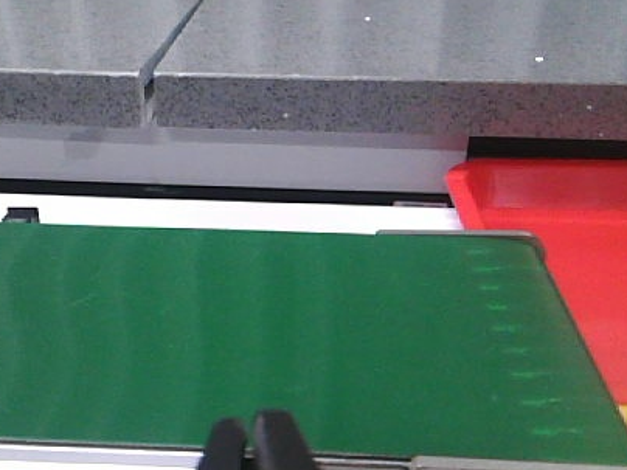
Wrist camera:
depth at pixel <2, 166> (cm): 55.9
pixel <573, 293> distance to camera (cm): 46.5
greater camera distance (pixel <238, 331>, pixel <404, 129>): pixel <404, 129>
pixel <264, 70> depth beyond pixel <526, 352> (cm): 21.8
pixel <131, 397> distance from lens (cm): 26.4
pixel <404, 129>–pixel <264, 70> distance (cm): 10.1
